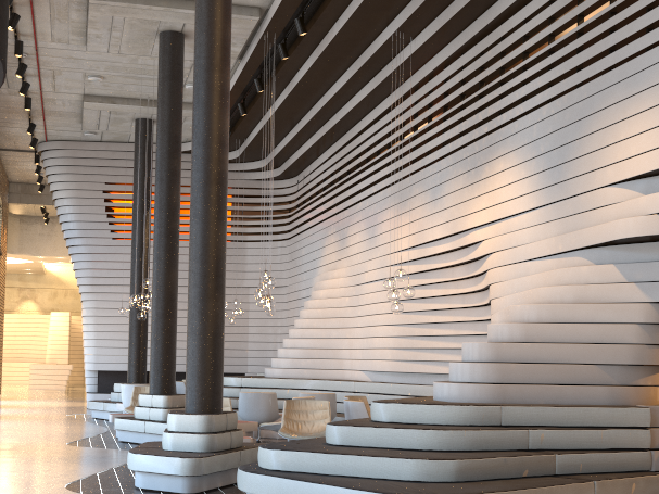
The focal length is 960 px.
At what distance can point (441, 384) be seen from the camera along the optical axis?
8.42m

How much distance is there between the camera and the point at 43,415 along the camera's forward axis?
19.4 meters

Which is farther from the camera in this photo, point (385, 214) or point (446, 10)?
point (385, 214)

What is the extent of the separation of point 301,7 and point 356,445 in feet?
24.6

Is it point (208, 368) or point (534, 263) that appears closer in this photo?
point (208, 368)

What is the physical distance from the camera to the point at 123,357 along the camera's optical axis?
21904 millimetres

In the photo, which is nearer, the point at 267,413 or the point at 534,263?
the point at 534,263

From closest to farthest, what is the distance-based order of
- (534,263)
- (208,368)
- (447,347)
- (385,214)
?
(208,368)
(534,263)
(447,347)
(385,214)

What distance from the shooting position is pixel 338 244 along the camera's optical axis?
1753 centimetres

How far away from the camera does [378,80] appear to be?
1459 cm

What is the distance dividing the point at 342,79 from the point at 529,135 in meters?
5.53

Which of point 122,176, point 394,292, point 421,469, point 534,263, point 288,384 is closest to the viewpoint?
point 421,469

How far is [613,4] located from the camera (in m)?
8.90

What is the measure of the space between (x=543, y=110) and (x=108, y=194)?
14.0 meters

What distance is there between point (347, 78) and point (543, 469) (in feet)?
28.9

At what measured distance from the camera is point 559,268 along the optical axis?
9489 mm

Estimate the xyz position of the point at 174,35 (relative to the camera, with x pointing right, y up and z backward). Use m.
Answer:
(-2.27, 3.09, -14.10)

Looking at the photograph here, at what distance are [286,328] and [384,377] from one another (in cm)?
662

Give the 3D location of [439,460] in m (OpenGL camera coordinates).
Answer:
(0.80, -1.56, -6.95)

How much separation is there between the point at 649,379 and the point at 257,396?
6.76m

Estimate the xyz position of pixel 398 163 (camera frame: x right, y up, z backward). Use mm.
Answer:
(1038, 1245, -14448)

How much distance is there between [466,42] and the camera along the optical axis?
12.1m

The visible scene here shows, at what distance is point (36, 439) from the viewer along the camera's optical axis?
13949mm
